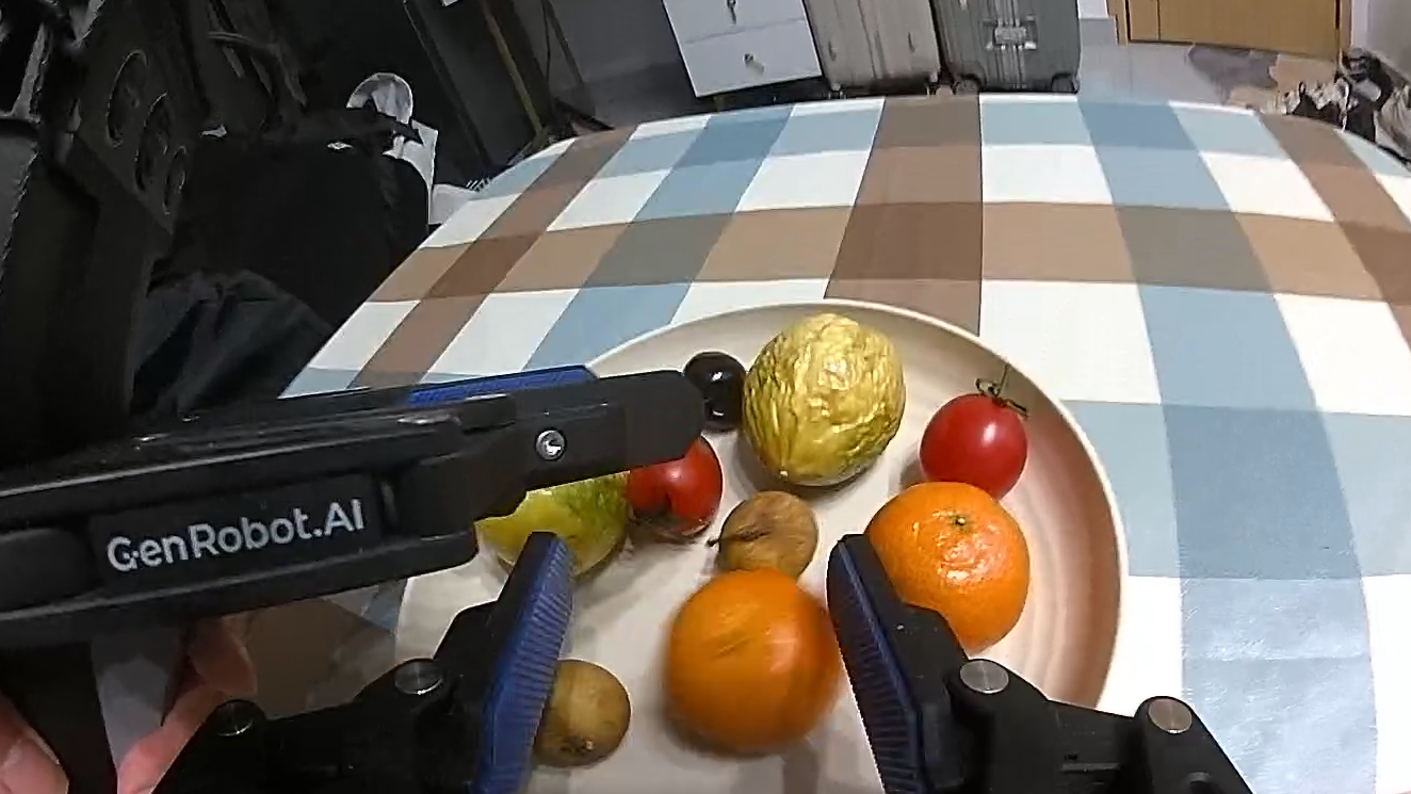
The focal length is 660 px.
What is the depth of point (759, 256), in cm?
30.4
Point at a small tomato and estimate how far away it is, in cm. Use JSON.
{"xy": [974, 443], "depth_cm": 15.5}
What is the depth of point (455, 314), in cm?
36.1
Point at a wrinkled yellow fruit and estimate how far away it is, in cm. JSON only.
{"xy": [824, 399], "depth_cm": 16.6}
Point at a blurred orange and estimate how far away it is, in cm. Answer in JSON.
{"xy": [747, 657], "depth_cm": 12.6}
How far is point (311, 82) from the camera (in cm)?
185.1
